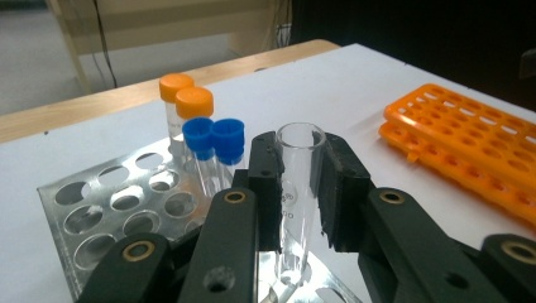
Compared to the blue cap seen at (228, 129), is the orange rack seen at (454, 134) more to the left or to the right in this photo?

right

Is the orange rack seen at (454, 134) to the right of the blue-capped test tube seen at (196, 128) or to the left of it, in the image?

right

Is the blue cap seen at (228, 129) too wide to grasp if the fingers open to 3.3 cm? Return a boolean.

false

